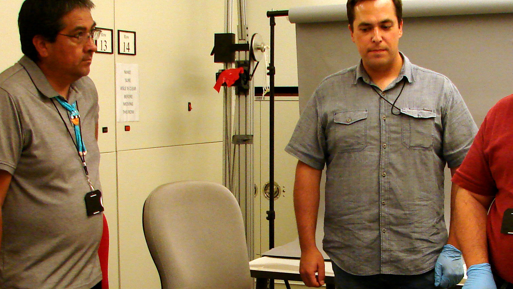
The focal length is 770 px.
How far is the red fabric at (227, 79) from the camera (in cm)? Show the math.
Opposite edges: (214, 85), (244, 71)
Physical size ≈ 17.6 cm
Apparent size = √((244 − 214)² + (85 − 71)²) = 33 px
Depth = focal length × physical size / apparent size = 770 × 17.6 / 33 = 410.7 cm
